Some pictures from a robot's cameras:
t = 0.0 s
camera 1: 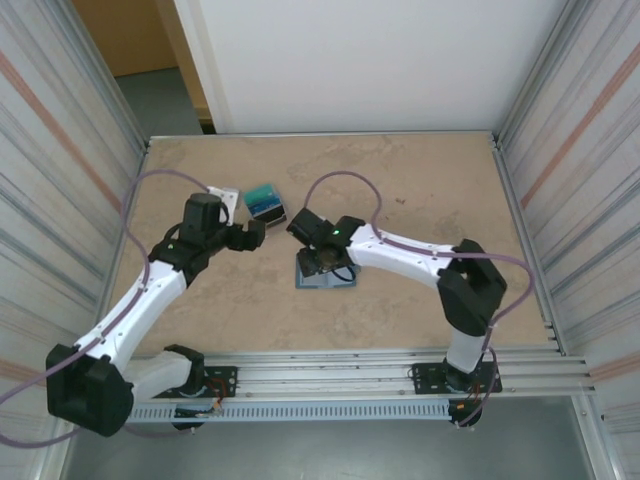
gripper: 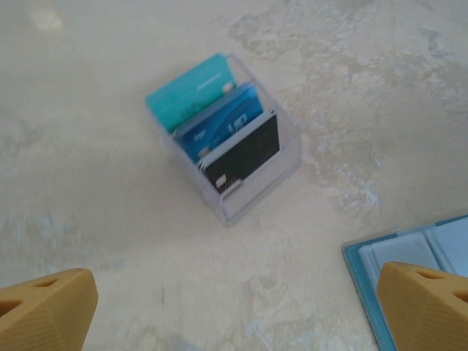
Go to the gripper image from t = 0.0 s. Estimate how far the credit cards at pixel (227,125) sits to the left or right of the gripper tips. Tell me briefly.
Maybe 0.5 cm to the left.

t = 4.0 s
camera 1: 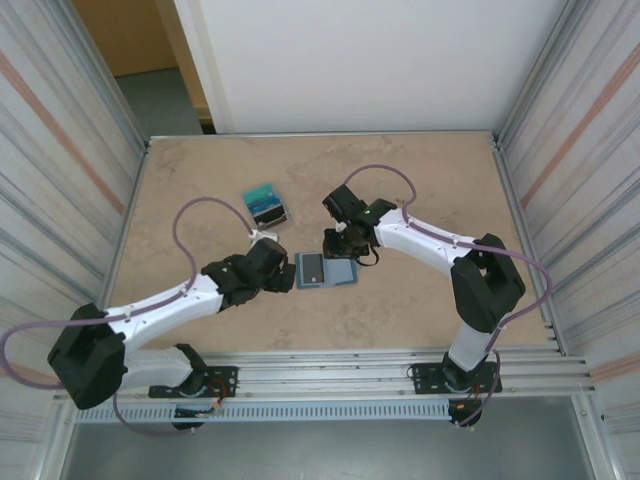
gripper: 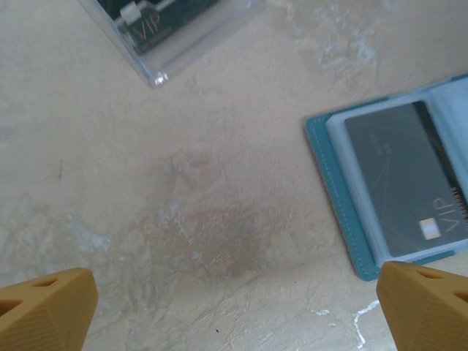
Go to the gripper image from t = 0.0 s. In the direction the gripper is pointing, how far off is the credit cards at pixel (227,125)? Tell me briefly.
About 18.3 cm.

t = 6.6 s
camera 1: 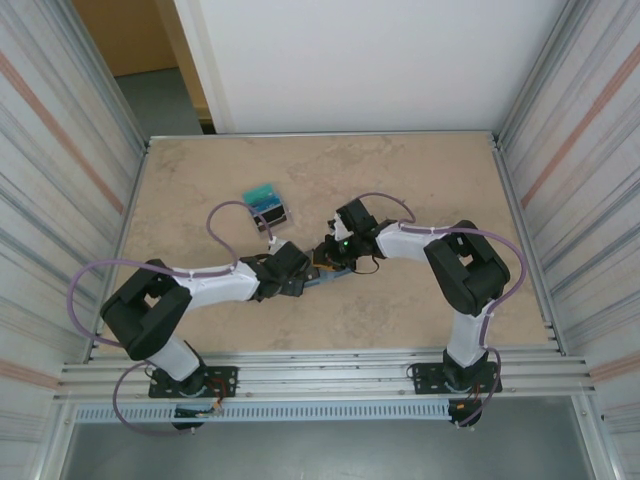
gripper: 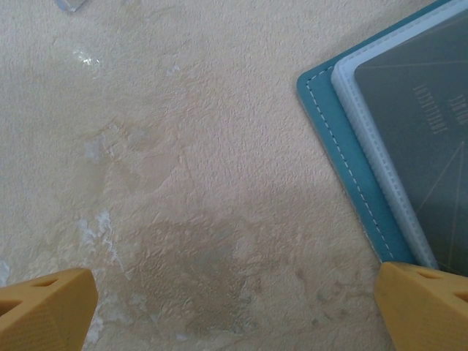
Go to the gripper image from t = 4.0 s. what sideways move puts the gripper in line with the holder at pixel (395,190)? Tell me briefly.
About 9.4 cm to the right, I think.

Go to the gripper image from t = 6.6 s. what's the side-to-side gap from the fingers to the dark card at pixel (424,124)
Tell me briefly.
Probably 5.7 cm to the right.

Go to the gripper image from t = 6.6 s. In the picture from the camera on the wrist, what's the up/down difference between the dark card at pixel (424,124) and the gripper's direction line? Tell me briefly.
Nudge it 4.8 cm up.

